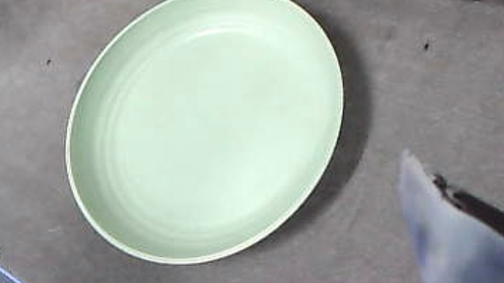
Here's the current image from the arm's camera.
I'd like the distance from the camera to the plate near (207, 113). 444 mm
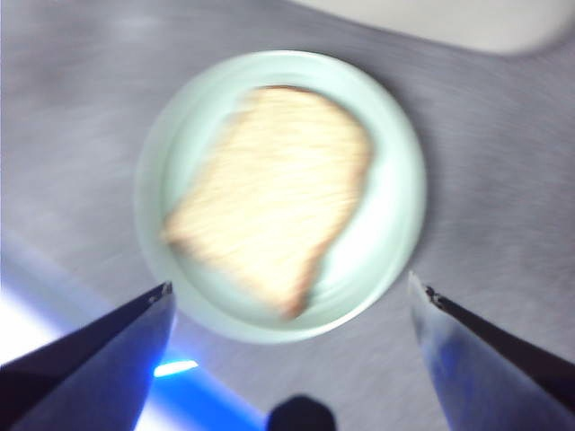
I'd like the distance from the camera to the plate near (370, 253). 271 mm
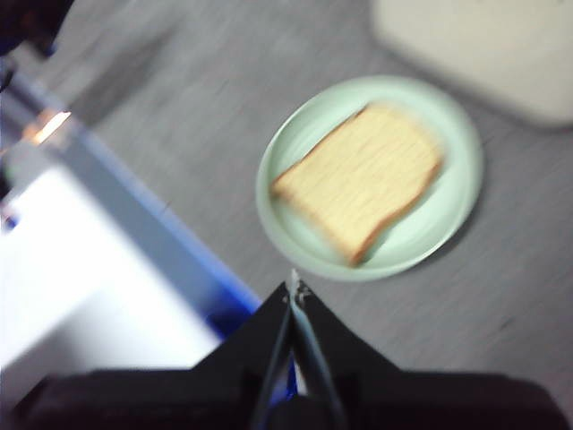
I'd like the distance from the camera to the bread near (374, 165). 384 mm
